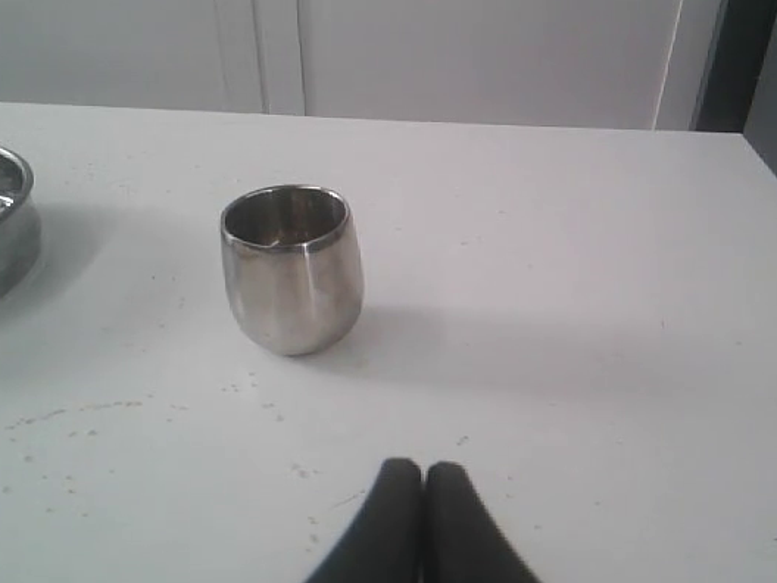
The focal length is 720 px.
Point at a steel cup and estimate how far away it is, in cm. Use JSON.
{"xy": [290, 271], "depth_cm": 36.3}
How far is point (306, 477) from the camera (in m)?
0.34
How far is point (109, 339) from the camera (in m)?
0.42
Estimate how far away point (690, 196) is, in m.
0.58
